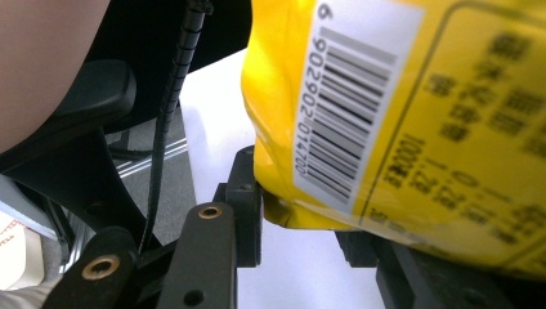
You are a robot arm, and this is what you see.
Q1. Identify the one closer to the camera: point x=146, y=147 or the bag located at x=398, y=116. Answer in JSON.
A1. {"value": "bag located at x=398, y=116"}

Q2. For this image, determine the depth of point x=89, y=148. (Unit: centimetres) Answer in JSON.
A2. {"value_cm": 27.4}

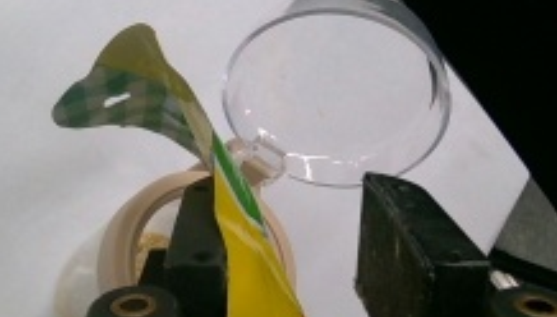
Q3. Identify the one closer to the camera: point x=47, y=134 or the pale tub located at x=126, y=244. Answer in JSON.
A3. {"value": "pale tub located at x=126, y=244"}

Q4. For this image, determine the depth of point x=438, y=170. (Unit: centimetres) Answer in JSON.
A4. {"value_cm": 44.9}

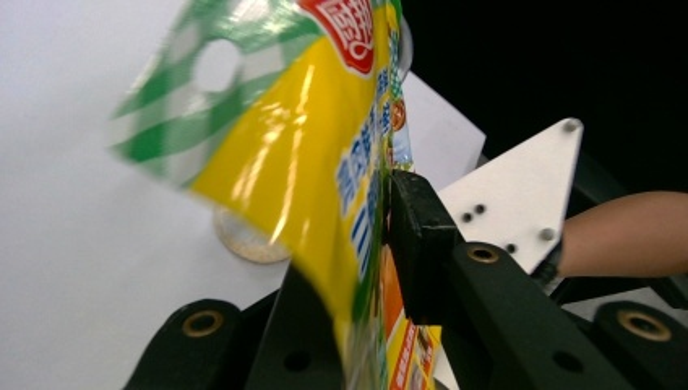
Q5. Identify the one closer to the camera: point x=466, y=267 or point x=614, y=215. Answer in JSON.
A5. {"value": "point x=466, y=267"}

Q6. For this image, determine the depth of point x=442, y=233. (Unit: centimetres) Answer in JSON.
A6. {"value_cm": 7.5}

